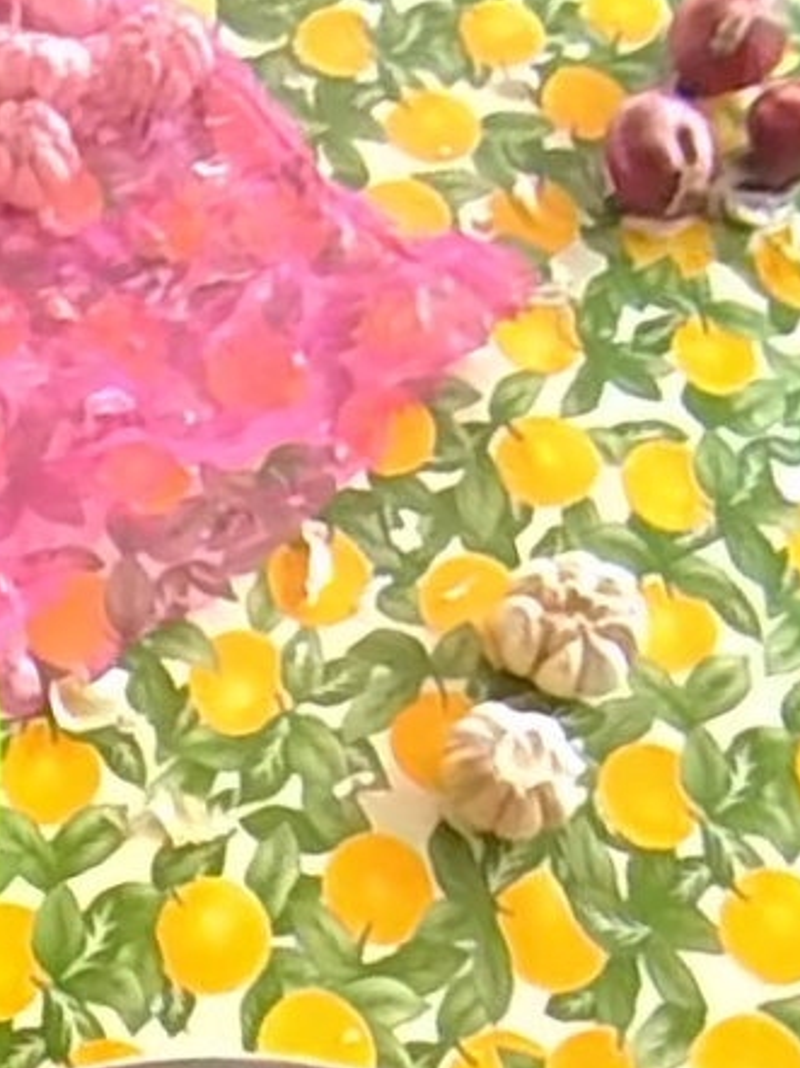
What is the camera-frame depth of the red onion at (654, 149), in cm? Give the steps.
Opposite edges: (660, 91), (660, 224)
True size across the line of sight ≈ 6.7 cm
Apparent size = 224 − 91 = 133 px
Focal length ≈ 1690 px
Distance = focal length × true size ÷ apparent size = 1690 × 6.7 ÷ 133 = 85.1 cm
